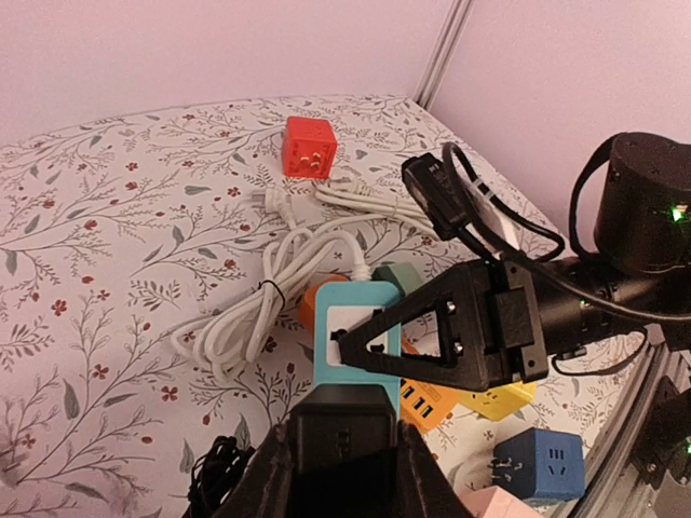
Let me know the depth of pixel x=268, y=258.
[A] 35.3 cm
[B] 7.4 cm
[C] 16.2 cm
A
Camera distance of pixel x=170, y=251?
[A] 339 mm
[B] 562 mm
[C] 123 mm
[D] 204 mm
A
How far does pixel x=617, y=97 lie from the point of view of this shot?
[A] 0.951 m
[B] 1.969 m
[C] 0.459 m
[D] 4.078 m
C
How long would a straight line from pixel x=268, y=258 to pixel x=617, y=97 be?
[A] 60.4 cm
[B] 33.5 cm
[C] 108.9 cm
A
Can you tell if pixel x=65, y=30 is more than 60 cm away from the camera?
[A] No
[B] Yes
A
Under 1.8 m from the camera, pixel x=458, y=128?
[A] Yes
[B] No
A
